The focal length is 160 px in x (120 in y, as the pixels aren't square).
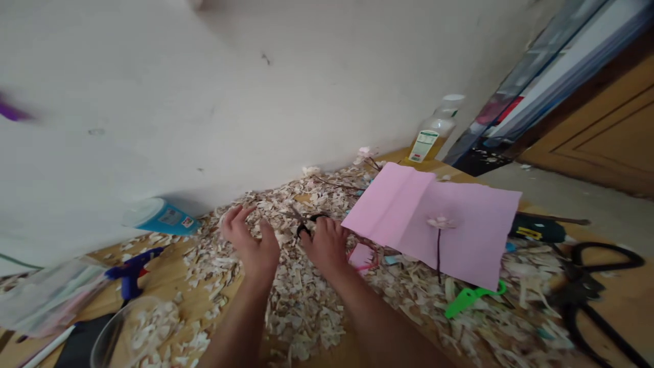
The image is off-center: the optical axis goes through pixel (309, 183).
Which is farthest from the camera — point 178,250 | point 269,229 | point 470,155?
point 470,155

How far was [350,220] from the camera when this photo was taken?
0.34m

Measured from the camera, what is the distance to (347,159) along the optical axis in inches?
21.45

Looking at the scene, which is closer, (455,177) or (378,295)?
(378,295)

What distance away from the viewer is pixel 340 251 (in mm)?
333

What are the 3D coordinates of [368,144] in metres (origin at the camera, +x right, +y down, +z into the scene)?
(0.189, -0.168, 0.522)

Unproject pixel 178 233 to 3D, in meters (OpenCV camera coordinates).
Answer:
(-0.354, 0.177, 0.437)

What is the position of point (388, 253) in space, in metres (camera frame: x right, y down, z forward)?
(0.163, 0.193, 0.339)

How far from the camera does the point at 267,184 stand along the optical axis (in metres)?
0.52

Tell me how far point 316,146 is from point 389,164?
0.714 feet

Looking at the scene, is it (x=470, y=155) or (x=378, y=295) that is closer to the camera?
(x=378, y=295)

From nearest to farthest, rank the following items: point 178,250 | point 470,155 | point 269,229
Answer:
point 269,229, point 178,250, point 470,155

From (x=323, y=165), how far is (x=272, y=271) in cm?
40.1

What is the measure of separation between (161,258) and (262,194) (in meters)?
0.34

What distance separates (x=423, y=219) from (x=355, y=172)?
26.2cm

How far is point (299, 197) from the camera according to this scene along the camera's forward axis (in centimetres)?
50.1

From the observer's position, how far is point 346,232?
1.198 feet

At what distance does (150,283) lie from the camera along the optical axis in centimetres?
38.6

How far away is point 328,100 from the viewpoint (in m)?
0.45

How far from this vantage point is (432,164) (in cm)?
49.9

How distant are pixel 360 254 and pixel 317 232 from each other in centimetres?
11.1

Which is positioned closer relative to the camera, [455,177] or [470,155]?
[455,177]

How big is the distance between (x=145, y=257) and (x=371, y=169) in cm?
68.1
